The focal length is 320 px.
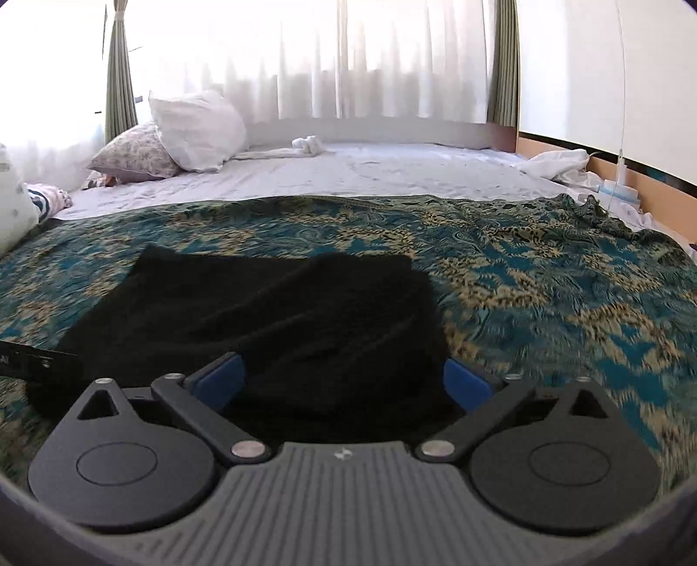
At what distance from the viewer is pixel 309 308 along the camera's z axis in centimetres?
25.1

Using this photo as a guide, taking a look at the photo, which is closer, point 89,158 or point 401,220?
point 401,220

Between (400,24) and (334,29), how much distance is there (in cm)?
34.4

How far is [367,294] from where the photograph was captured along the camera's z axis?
25.3 centimetres

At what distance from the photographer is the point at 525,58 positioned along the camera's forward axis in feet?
3.798

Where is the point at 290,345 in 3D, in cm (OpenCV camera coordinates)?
(-3.7, 4.8, 22.0)

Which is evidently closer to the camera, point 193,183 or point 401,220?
point 401,220

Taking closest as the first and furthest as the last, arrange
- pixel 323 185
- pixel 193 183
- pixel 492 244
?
pixel 492 244 < pixel 323 185 < pixel 193 183

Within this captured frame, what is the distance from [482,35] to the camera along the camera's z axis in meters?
1.298

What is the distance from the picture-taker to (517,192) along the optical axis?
0.681 meters

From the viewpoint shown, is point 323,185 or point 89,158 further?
point 89,158

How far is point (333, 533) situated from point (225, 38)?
1.978 m

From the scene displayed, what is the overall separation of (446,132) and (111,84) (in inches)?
75.87

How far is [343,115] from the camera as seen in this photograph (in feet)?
5.078

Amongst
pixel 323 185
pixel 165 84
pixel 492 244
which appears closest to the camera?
pixel 492 244

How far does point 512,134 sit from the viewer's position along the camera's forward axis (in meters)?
1.468

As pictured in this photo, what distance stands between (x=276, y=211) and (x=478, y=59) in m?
1.583

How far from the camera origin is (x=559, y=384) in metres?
0.191

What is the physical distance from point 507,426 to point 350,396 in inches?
4.67

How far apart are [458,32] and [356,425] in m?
1.893

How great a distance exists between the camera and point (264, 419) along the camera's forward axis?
0.529 ft

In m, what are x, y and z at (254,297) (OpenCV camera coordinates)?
(-0.075, 0.018, 0.266)

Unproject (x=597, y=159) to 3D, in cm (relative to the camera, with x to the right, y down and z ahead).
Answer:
(87.2, -40.1, 81.9)
